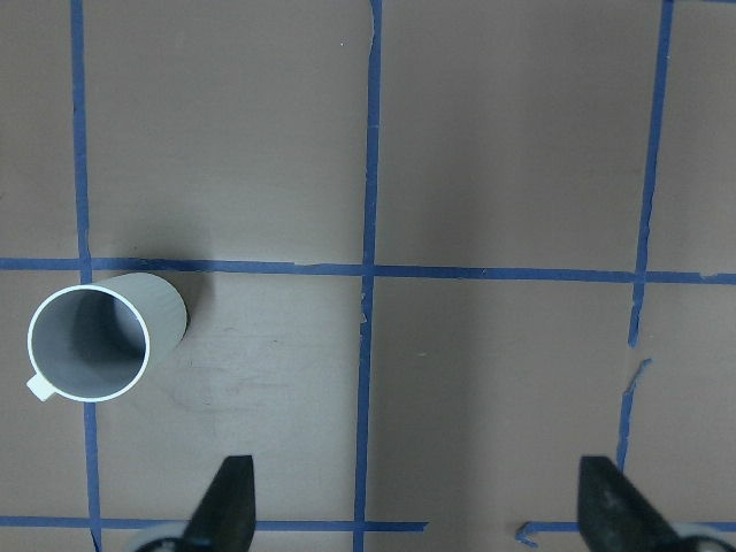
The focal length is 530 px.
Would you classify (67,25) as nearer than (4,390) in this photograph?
Yes

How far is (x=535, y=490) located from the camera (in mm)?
492

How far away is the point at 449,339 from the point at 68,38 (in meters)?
0.399

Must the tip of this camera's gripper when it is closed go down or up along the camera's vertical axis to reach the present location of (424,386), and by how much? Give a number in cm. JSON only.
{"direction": "down", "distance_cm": 4.1}

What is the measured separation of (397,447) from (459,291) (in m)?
0.153

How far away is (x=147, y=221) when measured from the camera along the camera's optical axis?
445 millimetres

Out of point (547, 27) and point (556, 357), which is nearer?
point (547, 27)

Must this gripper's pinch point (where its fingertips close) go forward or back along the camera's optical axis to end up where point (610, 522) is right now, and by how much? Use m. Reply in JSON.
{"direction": "back", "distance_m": 0.034}

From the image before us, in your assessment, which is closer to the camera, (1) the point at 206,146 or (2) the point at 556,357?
(1) the point at 206,146

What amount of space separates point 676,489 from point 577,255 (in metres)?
0.246

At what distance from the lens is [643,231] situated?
462mm

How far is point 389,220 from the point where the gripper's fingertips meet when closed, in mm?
310

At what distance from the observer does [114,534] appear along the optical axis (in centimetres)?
48.3

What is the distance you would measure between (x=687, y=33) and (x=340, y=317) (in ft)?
1.230

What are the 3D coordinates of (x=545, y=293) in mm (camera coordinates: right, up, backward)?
(151, -16, -466)

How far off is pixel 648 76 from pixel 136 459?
55.2 centimetres

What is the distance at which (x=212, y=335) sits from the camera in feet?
1.514

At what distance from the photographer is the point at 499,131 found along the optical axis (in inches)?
17.53

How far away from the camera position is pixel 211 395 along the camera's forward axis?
1.537 feet

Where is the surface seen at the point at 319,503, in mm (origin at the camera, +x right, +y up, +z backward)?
(-49, -209, -486)

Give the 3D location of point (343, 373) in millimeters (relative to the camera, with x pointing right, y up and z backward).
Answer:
(-26, -87, -470)

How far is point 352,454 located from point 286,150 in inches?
10.80

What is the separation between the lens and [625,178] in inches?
17.90

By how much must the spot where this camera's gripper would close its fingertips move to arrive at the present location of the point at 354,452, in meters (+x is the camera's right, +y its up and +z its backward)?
(-0.028, -0.102, -0.320)

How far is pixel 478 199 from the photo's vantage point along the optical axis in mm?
453
